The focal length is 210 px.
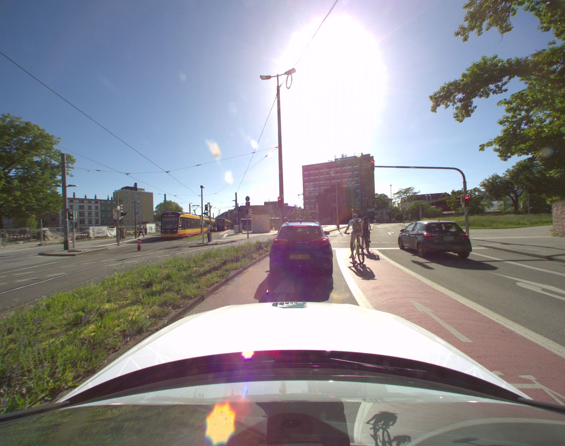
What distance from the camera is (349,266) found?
715cm

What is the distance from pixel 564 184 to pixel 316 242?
51.0ft

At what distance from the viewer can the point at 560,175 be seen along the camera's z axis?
37.8 ft

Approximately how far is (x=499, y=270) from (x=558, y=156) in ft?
34.5

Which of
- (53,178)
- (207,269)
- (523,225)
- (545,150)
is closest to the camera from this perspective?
(207,269)

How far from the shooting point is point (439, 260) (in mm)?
7914

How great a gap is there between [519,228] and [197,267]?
29.9 meters

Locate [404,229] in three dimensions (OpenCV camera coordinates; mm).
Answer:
(6030, 371, 10763)

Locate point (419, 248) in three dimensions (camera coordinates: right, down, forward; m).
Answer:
(5.54, 1.11, 8.78)

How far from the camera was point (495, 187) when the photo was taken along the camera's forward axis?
42.6 metres

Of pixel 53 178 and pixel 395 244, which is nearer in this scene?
pixel 395 244

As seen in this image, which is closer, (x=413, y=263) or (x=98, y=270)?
(x=413, y=263)

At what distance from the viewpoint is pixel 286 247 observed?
5.68 m

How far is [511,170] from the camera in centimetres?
4137

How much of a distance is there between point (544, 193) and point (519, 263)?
10988 mm

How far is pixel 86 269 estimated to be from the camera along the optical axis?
27.5ft

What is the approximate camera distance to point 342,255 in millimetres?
9371

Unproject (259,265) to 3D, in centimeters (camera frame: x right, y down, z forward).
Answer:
(-94, 152, 744)

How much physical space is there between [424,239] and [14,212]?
56.6 meters

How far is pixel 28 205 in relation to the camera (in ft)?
112

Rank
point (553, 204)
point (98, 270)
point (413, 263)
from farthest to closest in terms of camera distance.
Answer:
1. point (553, 204)
2. point (98, 270)
3. point (413, 263)

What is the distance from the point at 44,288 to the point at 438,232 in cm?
1267

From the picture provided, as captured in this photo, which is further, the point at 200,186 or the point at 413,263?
the point at 200,186
